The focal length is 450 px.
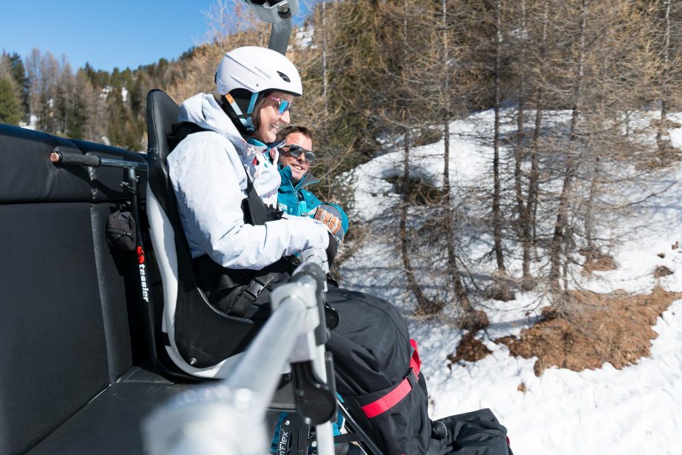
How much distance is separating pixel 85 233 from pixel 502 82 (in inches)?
342

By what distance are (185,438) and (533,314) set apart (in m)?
9.37

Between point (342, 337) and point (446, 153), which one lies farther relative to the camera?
point (446, 153)

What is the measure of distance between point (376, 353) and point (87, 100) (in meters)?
66.7

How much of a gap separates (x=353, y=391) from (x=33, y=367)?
3.97 feet

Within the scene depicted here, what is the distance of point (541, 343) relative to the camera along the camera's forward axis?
802 cm

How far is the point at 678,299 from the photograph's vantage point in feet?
27.9

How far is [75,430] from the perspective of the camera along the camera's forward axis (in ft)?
5.70

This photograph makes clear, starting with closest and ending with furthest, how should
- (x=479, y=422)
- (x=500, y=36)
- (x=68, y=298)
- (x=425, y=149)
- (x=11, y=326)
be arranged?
(x=11, y=326), (x=68, y=298), (x=479, y=422), (x=500, y=36), (x=425, y=149)

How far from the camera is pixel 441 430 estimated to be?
2213 mm

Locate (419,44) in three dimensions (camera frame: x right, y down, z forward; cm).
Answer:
(169, -395, 976)

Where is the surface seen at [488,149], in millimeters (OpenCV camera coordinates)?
(3092, -1643, 9492)

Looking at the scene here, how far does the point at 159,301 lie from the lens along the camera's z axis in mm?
2414

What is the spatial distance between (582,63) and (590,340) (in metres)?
4.67

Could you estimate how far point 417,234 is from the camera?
32.3 ft

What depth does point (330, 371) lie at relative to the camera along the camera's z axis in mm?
1073

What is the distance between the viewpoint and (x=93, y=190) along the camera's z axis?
2.13m

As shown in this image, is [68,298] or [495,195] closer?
[68,298]

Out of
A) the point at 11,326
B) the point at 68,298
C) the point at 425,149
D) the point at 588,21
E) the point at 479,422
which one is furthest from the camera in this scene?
the point at 425,149

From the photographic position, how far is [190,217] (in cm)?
178

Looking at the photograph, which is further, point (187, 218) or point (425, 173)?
point (425, 173)

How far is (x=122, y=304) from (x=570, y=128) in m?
7.79

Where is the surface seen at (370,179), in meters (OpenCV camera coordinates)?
(0.80, -1.31, 12.41)
